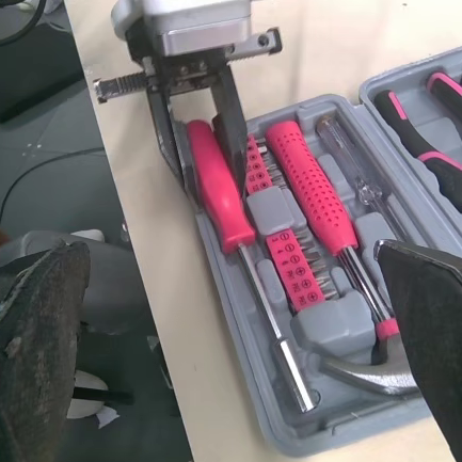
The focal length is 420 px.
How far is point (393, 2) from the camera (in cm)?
34.6
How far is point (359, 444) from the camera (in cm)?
18.6
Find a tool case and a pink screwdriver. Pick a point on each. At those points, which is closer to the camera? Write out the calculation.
Tool case: at (349, 414), depth ≈ 18.5 cm
Pink screwdriver: at (219, 193), depth ≈ 23.5 cm
Depths: 18.5 < 23.5
Closer to the camera: tool case
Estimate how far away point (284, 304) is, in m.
0.217
